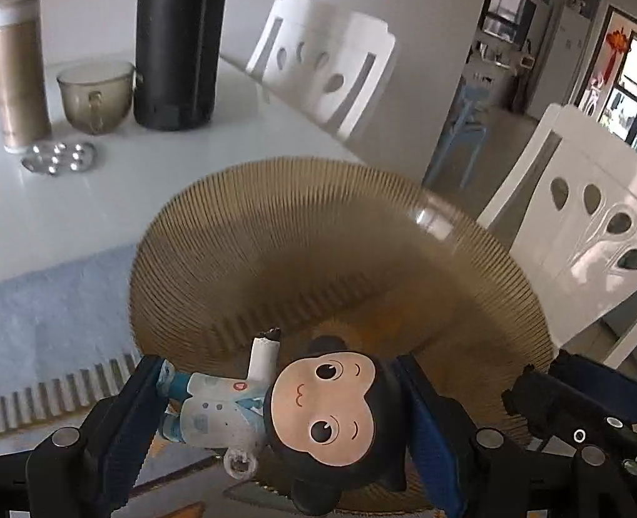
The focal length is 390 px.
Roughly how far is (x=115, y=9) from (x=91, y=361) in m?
0.764

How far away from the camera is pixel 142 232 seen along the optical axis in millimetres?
306

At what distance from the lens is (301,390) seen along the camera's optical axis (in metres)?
0.088

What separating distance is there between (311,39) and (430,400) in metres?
0.747

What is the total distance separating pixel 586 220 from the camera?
0.523m

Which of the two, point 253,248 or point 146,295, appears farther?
point 253,248

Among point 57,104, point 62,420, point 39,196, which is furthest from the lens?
point 57,104

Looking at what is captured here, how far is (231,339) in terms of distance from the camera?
23.9cm

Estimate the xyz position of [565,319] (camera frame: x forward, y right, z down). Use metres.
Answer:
(0.549, 0.423, 0.099)

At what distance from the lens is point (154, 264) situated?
0.202 m

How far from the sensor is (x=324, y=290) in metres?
0.292

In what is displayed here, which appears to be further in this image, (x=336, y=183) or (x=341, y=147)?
(x=341, y=147)

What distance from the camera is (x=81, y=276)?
0.255 meters

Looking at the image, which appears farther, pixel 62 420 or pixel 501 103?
pixel 501 103

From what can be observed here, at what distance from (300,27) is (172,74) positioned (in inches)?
16.26

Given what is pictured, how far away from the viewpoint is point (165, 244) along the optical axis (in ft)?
0.707

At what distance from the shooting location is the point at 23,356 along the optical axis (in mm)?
195

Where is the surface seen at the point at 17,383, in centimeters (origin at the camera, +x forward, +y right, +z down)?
(18.0, -19.0, 8.1)

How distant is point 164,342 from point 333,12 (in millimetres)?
669

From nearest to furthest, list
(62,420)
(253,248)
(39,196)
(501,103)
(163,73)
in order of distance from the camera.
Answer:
(62,420), (253,248), (39,196), (163,73), (501,103)

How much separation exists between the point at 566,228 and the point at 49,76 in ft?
3.172

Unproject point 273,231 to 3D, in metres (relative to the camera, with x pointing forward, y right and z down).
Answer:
(0.297, -0.035, -0.021)

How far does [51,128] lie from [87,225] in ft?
0.719
